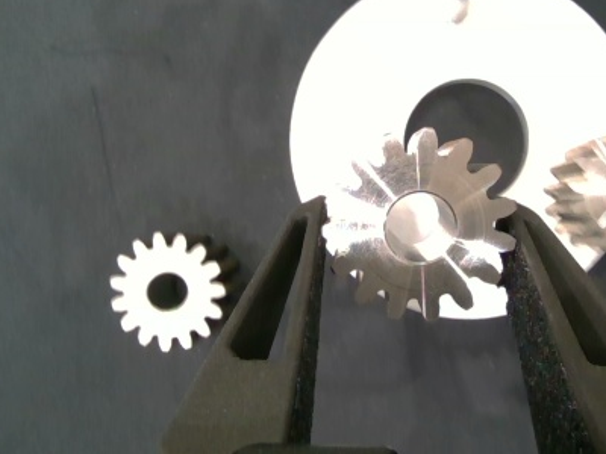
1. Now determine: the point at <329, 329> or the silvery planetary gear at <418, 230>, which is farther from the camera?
point at <329, 329>
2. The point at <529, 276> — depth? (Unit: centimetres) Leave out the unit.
9.1
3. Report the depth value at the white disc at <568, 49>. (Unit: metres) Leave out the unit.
0.184
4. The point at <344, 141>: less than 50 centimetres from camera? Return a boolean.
true
